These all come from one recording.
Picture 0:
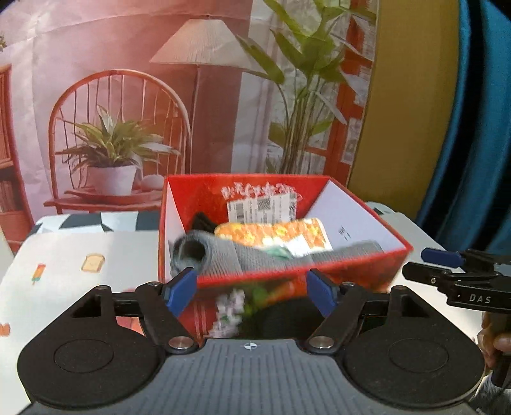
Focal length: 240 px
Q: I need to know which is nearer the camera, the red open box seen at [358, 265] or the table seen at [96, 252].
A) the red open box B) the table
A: A) the red open box
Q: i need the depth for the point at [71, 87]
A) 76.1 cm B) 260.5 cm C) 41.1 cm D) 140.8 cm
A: C) 41.1 cm
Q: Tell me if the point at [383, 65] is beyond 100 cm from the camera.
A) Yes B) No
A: B) No
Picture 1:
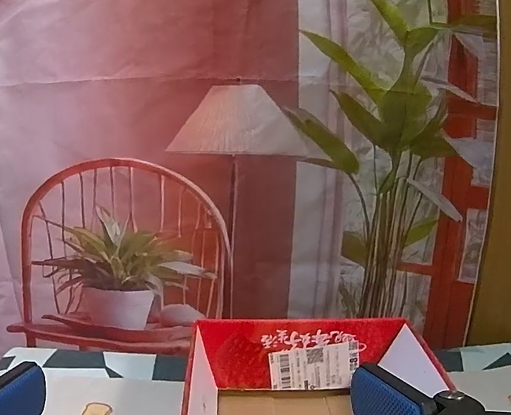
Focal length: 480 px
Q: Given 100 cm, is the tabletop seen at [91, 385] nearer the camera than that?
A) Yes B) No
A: A) Yes
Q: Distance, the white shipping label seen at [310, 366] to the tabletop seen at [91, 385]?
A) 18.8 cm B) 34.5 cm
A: B) 34.5 cm
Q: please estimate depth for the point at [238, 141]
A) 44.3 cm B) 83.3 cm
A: B) 83.3 cm
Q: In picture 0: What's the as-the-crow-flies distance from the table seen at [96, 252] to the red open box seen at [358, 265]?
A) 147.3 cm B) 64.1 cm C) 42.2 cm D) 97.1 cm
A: C) 42.2 cm
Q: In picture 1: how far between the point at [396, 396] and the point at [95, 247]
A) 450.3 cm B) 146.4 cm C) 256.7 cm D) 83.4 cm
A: D) 83.4 cm
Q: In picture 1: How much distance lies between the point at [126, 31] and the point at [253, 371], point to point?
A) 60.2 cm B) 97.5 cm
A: A) 60.2 cm
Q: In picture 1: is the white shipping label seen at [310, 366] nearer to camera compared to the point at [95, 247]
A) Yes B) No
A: A) Yes
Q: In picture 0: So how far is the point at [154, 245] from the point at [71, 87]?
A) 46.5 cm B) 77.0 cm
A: A) 46.5 cm
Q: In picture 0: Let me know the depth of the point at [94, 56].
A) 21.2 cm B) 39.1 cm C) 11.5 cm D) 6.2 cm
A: B) 39.1 cm
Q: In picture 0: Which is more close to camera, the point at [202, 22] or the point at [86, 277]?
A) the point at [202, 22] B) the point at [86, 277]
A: B) the point at [86, 277]
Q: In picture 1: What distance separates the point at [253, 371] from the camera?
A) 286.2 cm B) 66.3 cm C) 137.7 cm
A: B) 66.3 cm
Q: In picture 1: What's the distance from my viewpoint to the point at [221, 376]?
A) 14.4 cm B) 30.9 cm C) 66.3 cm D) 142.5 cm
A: C) 66.3 cm
